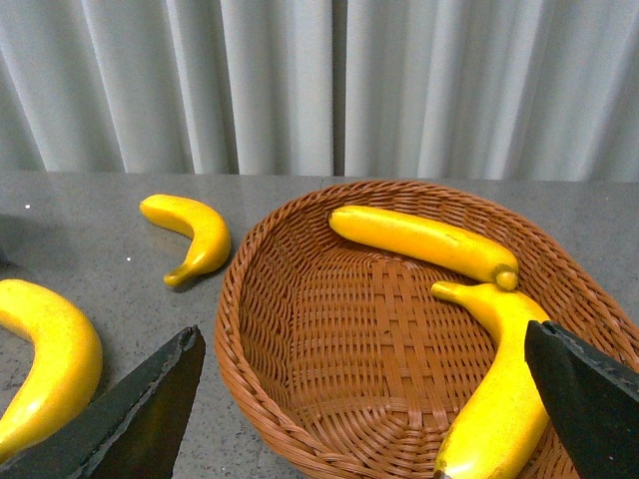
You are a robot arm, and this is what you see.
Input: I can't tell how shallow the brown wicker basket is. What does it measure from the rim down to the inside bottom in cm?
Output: 5.7
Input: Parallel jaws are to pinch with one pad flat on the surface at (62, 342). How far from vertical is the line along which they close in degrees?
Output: 6
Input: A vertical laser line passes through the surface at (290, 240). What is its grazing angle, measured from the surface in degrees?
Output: 20
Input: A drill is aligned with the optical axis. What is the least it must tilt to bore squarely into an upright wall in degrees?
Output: 29
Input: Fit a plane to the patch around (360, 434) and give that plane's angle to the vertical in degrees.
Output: 88
